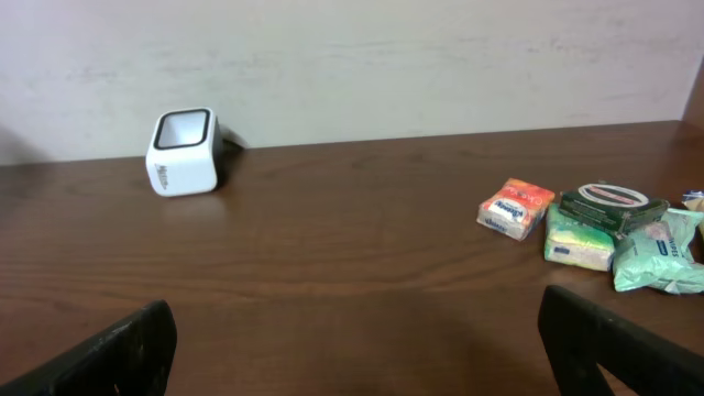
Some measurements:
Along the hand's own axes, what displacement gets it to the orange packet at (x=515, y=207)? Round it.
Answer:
right by 17 cm; down by 9 cm; forward by 26 cm
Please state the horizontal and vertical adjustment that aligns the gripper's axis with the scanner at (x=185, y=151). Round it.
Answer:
left by 21 cm; down by 6 cm
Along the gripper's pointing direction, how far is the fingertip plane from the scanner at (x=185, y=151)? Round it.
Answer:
36 cm
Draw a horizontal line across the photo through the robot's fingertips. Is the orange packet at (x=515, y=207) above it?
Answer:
yes
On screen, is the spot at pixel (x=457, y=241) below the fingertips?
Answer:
no
